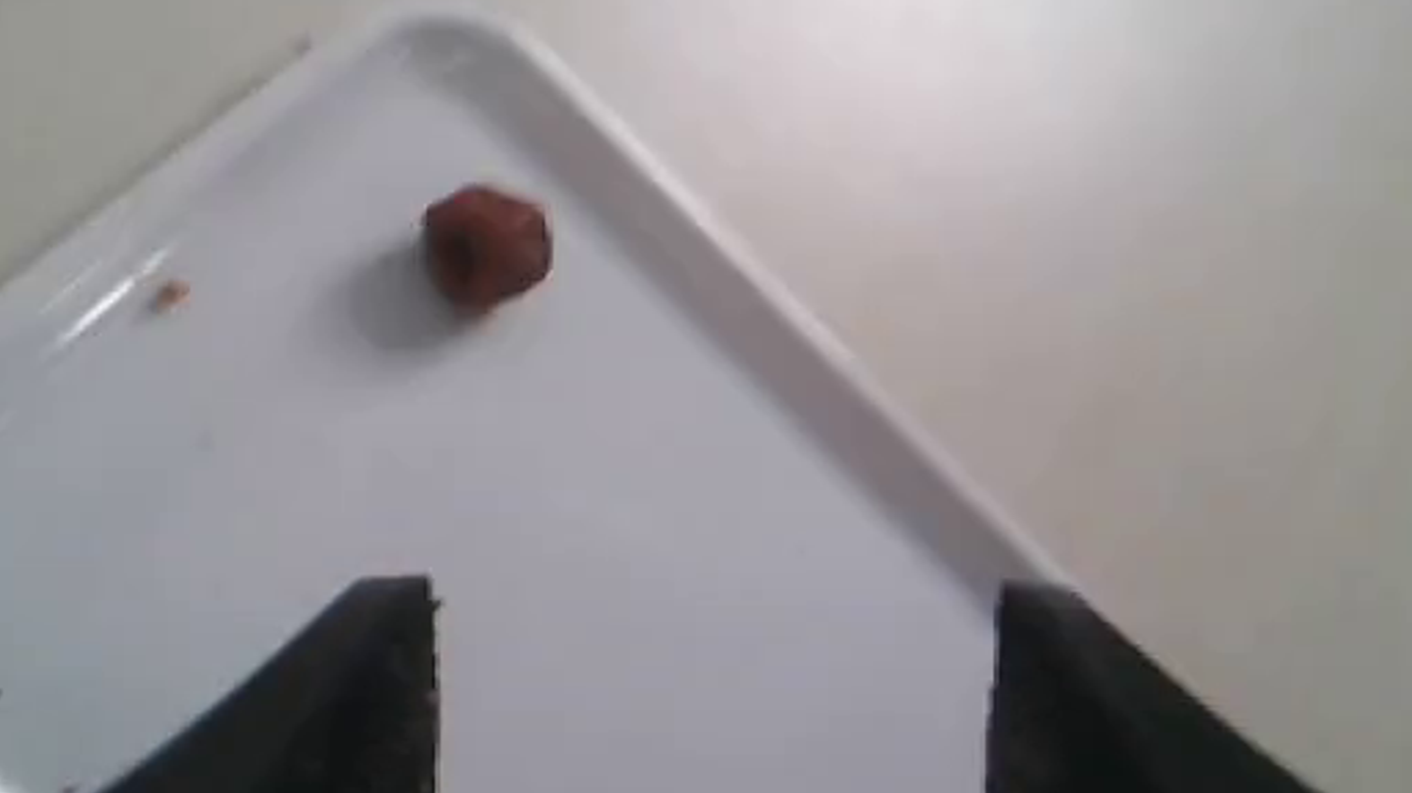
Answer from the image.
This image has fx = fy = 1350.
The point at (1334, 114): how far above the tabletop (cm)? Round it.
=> 0cm.
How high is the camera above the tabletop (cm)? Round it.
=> 25cm.
